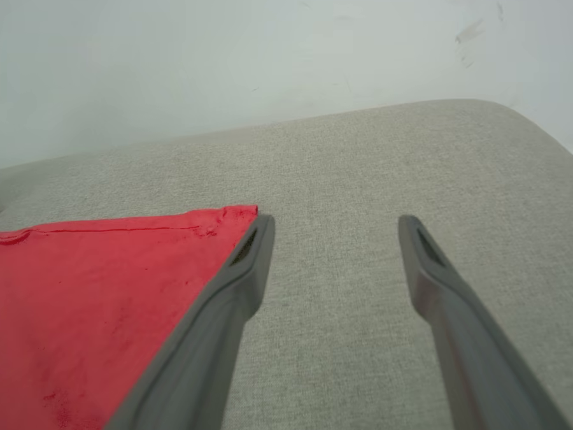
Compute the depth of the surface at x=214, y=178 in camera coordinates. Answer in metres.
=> Maybe 0.314 m.
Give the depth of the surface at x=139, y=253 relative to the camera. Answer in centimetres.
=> It's roughly 25.0 cm from the lens.
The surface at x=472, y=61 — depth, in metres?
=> Somewhere near 0.495 m.
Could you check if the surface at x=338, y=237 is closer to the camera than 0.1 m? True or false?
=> false
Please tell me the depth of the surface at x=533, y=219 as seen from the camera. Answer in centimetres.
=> Looks like 20.9 cm.
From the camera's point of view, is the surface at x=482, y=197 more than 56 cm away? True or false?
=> false
